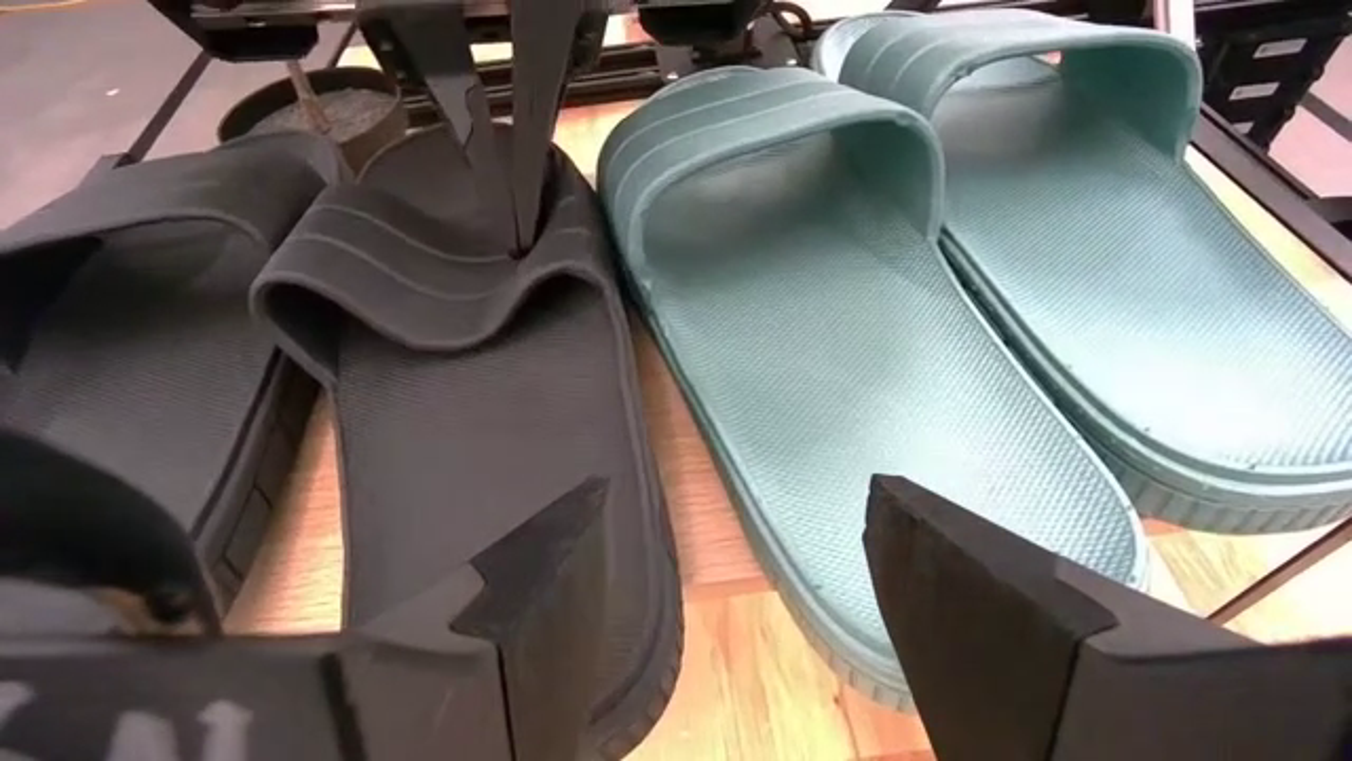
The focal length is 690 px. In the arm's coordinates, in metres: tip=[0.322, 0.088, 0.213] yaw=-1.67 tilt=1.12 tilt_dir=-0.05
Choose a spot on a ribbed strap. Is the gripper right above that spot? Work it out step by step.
Ribbed strap: pixel (1129, 66)
Spot straight below the gripper: (751, 636)
Error right in the image ≈ 0.144 m
Error up in the image ≈ 0.184 m
Image right, in the arm's axes = (cos(yaw), sin(yaw)) = (cos(-1.67), sin(-1.67)) = (-0.099, -0.995)
Image up, in the arm's axes = (-sin(yaw), cos(yaw)) = (0.995, -0.099)
Move = error right × image right + error up × image up = 0.144 × (-0.099, -0.995) + 0.184 × (0.995, -0.099) = (0.169, -0.161) m
Target = tip + move = (0.322, 0.088) + (0.169, -0.161) = (0.491, -0.073) m
Distance to move = √(0.169² + (-0.161)²) = 0.233 m
Lined up (within 0.02 m)? 0.233 ≥ 0.02, so no
